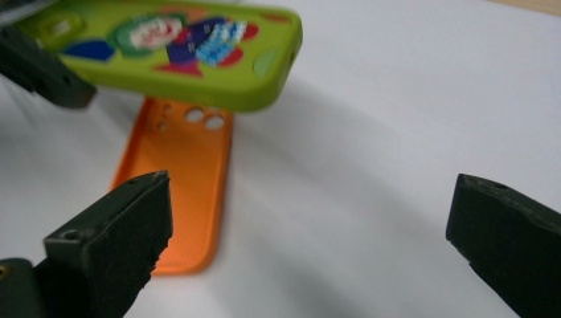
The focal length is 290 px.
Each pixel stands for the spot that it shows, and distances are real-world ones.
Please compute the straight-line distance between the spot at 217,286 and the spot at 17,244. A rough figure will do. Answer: About 6 inches.
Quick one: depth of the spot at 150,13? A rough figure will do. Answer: About 6 inches.
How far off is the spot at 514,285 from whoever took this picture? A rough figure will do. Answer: About 3 inches.
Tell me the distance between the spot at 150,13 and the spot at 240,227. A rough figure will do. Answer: About 5 inches.
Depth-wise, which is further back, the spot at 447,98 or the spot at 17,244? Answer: The spot at 447,98.
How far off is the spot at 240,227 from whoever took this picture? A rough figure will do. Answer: About 7 inches.
